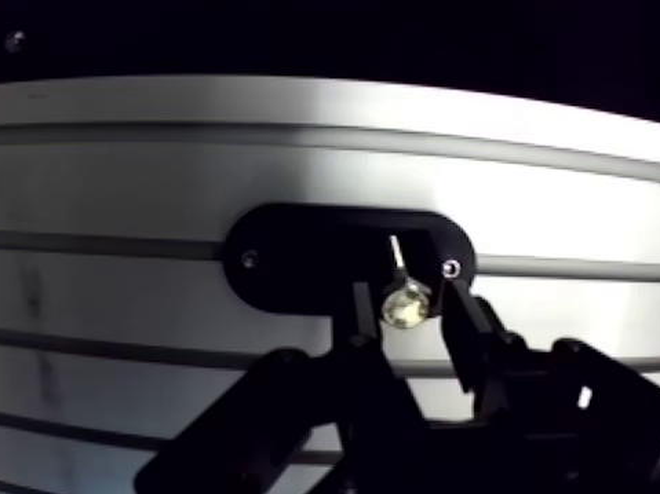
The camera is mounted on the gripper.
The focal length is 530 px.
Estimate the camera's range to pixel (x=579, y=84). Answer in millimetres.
That's 212 millimetres.
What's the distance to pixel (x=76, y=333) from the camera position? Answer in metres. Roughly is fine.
Pixel (x=76, y=333) sits about 0.23 metres away.
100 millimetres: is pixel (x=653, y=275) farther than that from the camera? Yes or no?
yes
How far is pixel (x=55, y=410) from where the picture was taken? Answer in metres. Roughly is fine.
It's 0.23 metres away.
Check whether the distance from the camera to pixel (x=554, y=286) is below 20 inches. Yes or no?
yes
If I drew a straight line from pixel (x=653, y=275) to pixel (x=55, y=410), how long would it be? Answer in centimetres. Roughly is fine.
It's about 31 centimetres.
